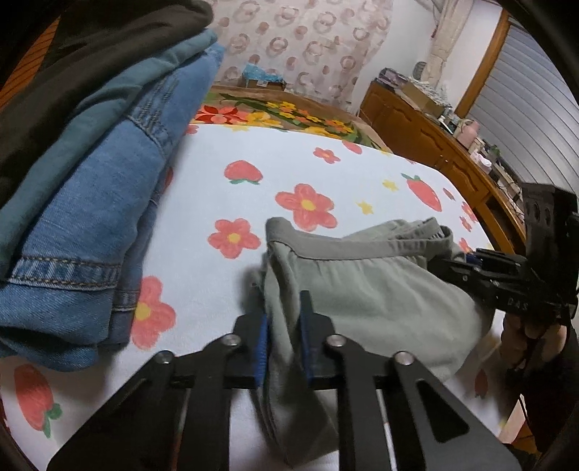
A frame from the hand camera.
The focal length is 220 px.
**Question:** Measure how far point x=470, y=182 and point x=199, y=319 are from each other. Report lengths in cm. Leave out the unit.
**Answer:** 149.5

**Question:** Distance between point x=422, y=330 and point x=426, y=102 please
Report lengths in cm. Leave out the unit.
**Answer:** 184.2

**Question:** Based on this photo, what's the distance between point x=174, y=236 and point x=187, y=152? Report lengths in cm. Leave out the unit.
**Answer:** 9.9

**Question:** Would you say point x=187, y=152 lies more than 10 centimeters from where the camera is? Write 1 for yes and 0 for no.
**Answer:** 1

**Question:** camera to point x=422, y=330 longer than camera to point x=470, y=182? Write 1 for yes and 0 for no.
**Answer:** 0

**Question:** Depth estimate for point x=174, y=236, please. Report lengths in cm. Leave out the unit.
**Answer:** 13.6

**Question:** What's the depth of point x=199, y=319 in this frame? Report lengths in cm. Leave out the unit.
**Answer:** 11.2

